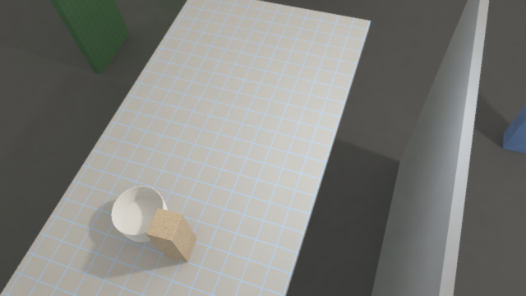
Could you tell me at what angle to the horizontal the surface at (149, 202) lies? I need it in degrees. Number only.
0
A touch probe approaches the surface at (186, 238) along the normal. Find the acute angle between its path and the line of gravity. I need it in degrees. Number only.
90
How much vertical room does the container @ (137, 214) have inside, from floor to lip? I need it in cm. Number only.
5.4
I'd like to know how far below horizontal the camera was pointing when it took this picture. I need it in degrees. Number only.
58
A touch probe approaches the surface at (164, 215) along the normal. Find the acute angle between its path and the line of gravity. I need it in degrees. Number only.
0
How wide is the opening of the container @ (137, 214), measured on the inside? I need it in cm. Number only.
12.0
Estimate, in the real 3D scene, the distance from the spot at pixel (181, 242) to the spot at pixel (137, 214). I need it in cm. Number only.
19.4
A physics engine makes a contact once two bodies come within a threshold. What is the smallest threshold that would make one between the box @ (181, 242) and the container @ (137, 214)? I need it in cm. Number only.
2.4
